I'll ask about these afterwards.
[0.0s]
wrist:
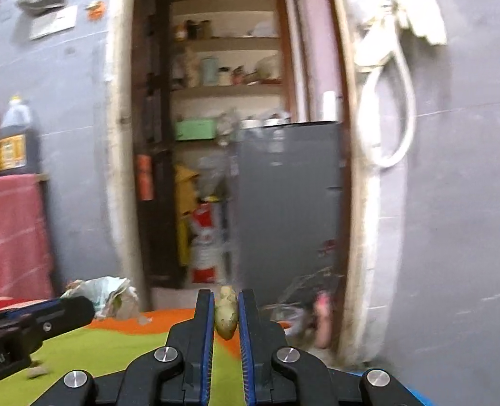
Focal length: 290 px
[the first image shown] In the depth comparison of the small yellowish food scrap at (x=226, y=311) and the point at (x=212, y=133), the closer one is the small yellowish food scrap at (x=226, y=311).
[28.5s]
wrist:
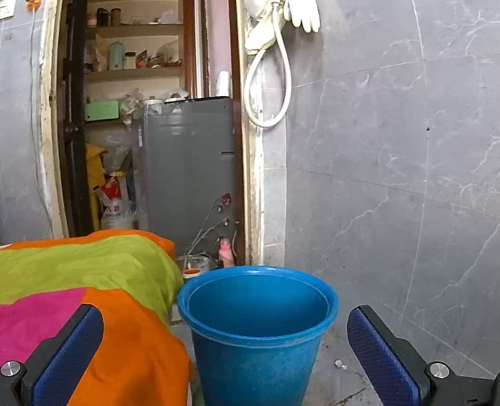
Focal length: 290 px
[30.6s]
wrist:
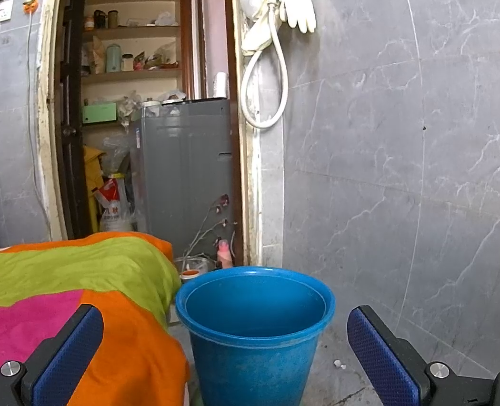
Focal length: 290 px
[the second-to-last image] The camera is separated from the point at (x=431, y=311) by 528 mm.
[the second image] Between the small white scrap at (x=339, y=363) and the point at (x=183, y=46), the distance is 2243 mm.
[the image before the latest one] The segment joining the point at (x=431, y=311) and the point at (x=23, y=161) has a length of 1195 mm.
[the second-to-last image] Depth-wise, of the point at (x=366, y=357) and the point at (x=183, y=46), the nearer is the point at (x=366, y=357).
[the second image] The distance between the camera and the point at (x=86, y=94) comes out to 1824 mm.
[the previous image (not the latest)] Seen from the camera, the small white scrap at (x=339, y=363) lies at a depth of 792 mm.
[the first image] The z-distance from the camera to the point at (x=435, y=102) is 605 mm.
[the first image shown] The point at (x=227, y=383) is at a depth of 289 mm.
